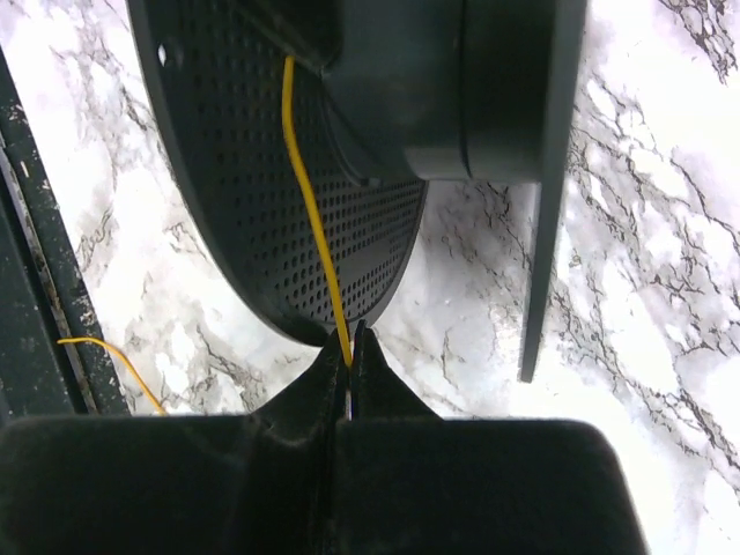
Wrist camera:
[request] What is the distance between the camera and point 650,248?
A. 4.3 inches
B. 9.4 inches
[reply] B
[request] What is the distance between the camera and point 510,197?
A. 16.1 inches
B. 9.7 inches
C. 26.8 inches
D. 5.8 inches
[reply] B
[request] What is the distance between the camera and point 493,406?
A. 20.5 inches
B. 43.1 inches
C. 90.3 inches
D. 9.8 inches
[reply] D
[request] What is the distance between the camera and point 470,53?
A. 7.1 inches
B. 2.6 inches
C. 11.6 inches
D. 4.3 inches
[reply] D
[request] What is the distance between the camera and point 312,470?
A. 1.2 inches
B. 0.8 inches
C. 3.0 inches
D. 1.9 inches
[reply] D
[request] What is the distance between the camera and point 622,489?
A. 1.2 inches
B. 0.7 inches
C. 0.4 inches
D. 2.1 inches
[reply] A
